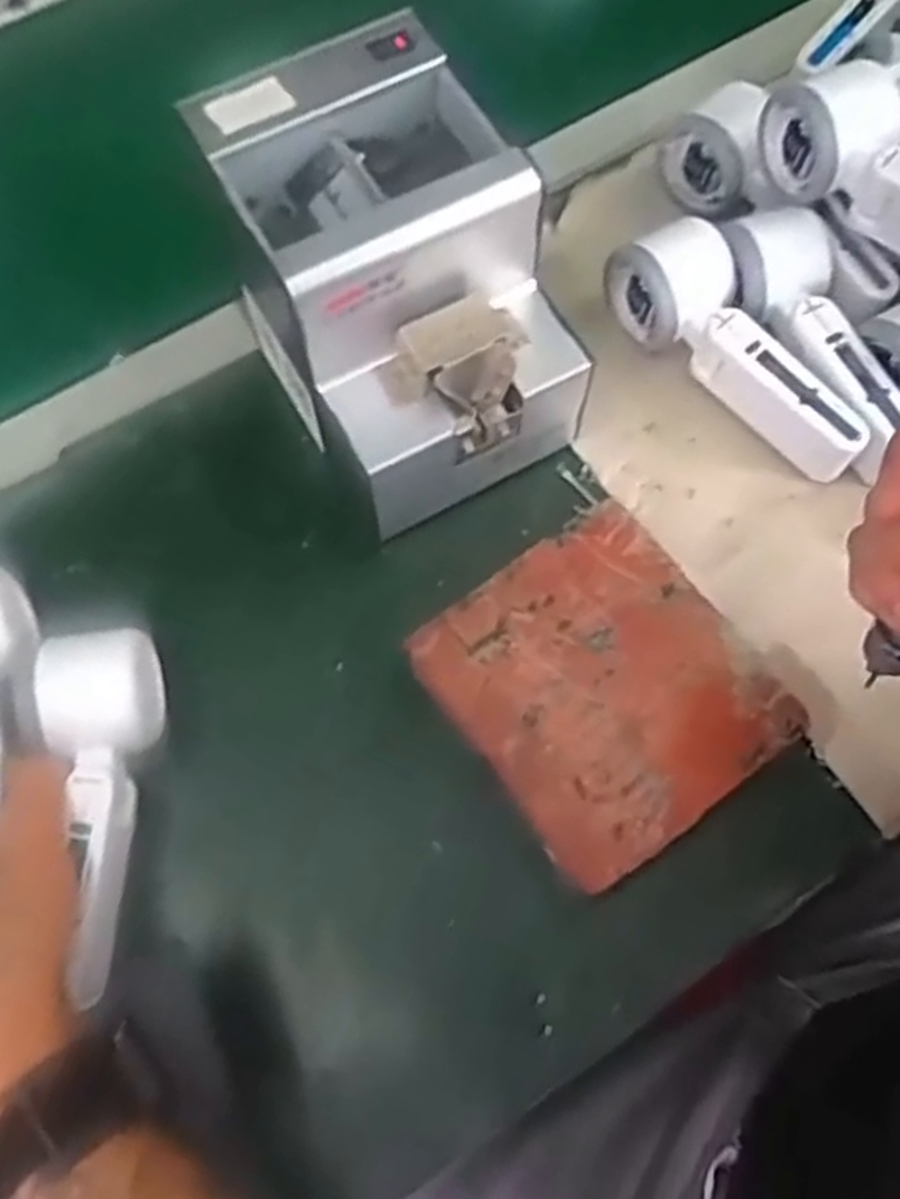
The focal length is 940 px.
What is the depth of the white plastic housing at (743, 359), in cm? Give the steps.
Edges: (640, 238), (826, 482)
True size ≈ 16.6 cm
Size in the image = √((826 − 640)² + (482 − 238)²) = 307 px
Distance = focal length × true size / size in the image = 940 × 16.6 / 307 = 50.8 cm
